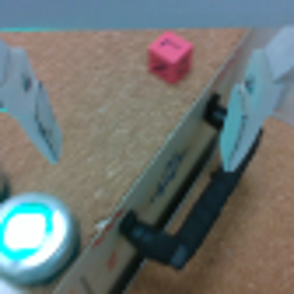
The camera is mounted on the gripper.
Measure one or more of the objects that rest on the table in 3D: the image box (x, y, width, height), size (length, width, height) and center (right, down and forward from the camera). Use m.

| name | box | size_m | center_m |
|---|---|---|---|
| red cube | [147, 32, 45, 52] | [0.039, 0.035, 0.037] | [0.026, -0.095, 0.402] |

